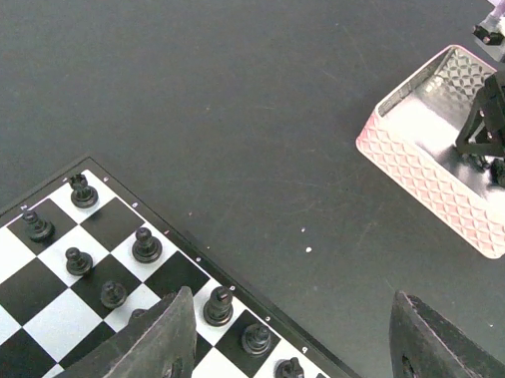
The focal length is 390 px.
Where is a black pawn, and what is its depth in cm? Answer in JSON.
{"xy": [147, 247], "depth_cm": 26.0}
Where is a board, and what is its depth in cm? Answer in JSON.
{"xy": [38, 315], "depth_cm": 23.5}
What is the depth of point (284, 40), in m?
0.448
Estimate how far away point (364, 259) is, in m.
0.321
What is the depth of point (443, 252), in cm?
34.0
